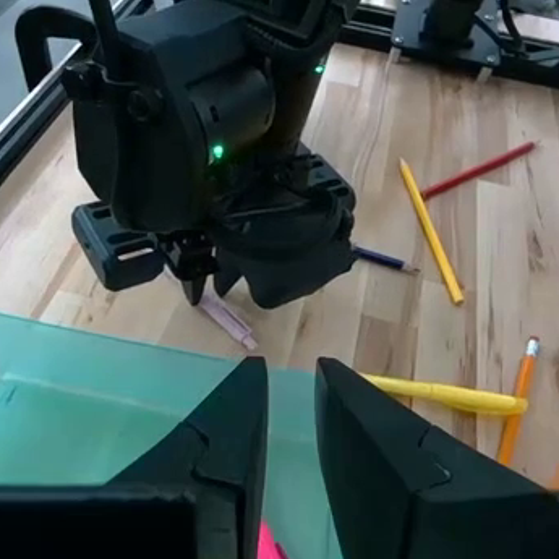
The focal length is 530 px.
Question: Robot, is the translucent green plastic bin at 26,402 under 0.59 m from your finger tips? Answer yes or no.
Answer: yes

Question: What left/right and up/down correction puts the orange pencil at 512,426 dead ahead of the jaws? Give it in metres. Digits only. Positive means left and down.
Answer: (-0.163, +0.146)

Question: What depth does the camera see the yellow pen at 472,401 at? Give it in metres. Digits only.
Answer: 0.344

Question: Would a 0.3 m advance of the TCP along its approach vector fall short of the orange pencil at 512,426? Answer yes or no.
Answer: no

Question: Could you tell me how far to the left or right the yellow pen at 472,401 is from the fingers? Give it in metres. Digits only. Positive means left.
Answer: -0.134

